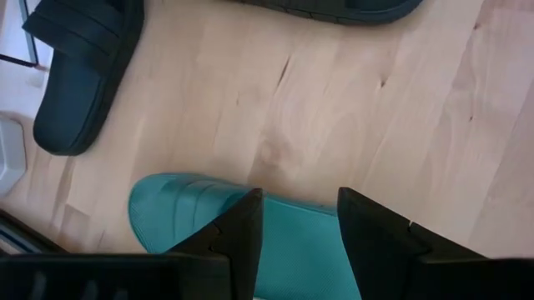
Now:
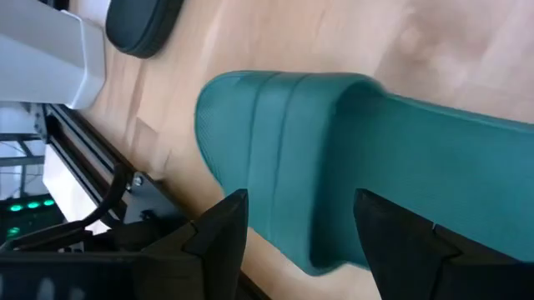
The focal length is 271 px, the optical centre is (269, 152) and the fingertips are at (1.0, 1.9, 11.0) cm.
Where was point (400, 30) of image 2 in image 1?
[260, 148]
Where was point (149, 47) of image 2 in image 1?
[79, 150]
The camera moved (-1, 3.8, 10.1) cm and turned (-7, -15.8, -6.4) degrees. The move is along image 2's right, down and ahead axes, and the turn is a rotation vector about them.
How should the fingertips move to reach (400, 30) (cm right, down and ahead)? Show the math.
In image 1: (260, 148)
Lens distortion: small
Corrected for the turn = (260, 148) rotated by (7, 15.8, 6.4) degrees = (339, 117)
Parallax in y = 117 - 30 = 87 px
Pixels from centre = 117 - 152 = -35 px
Depth = (focal length * move down - pixels from centre * move ahead) / parallax = (271 * 3.8 - (-35) * 10.1) / 87 = (1029.8 - (-353.5)) / 87 = 1383.3 / 87 = 15.9 cm
Right of the camera ~ 7.8 cm
Down from the camera ~ -7.3 cm
Offset = (right, down, depth) - fingertips = (7.8, -7.3, 15.9) - (1.0, 1.9, 11.0) = (6.8, -9.2, 4.9) cm
Between the fingers? no
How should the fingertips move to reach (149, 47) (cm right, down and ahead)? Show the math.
In image 1: (79, 150)
Lens distortion: small
Corrected for the turn = (79, 150) rotated by (7, 15.8, 6.4) degrees = (176, 104)
Parallax in y = 104 - 47 = 57 px
Pixels from centre = 104 - 152 = -48 px
Depth = (focal length * move down - pixels from centre * move ahead) / parallax = (271 * 3.8 - (-48) * 10.1) / 57 = (1029.8 - (-484.8)) / 57 = 1514.6 / 57 = 26.6 cm
Right of the camera ~ -11.9 cm
Down from the camera ~ -10.5 cm
Offset = (right, down, depth) - fingertips = (-11.9, -10.5, 26.6) - (1.0, 1.9, 11.0) = (-12.9, -12.4, 15.6) cm
Between the fingers? no
